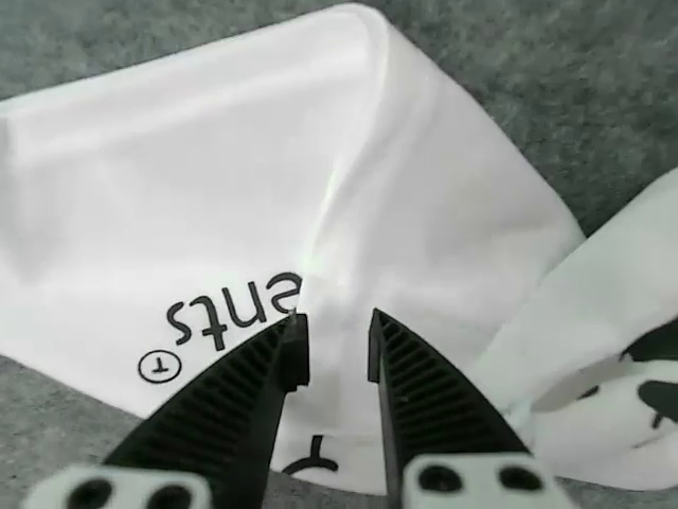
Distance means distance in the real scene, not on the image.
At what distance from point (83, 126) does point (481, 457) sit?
130 millimetres

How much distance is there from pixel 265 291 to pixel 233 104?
0.190 ft

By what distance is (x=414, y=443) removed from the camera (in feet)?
0.271

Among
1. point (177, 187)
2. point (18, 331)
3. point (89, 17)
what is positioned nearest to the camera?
point (89, 17)

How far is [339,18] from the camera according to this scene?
120mm

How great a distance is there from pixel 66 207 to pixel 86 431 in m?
0.102

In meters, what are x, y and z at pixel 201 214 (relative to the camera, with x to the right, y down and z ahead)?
(-0.039, -0.011, 0.149)

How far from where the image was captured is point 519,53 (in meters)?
0.122

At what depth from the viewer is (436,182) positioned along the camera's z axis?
13.2cm

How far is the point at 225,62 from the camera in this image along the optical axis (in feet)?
0.414

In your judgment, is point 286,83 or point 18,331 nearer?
point 286,83

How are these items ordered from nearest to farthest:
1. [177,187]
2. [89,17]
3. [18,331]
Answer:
[89,17]
[177,187]
[18,331]

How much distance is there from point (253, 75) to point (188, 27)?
0.064ft

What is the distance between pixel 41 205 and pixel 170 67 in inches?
2.43

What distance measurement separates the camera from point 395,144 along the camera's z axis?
0.128 metres

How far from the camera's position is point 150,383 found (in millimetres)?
174

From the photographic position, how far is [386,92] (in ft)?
0.406

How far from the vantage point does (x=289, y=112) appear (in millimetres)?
132

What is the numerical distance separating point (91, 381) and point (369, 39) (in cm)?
15.0

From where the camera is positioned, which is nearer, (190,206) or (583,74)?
(583,74)

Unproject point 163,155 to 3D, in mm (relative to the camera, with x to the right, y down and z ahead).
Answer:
(-47, -27, 139)

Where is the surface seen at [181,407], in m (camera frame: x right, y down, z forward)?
(-0.028, 0.030, 0.092)

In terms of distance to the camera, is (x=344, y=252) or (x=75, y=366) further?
(x=75, y=366)
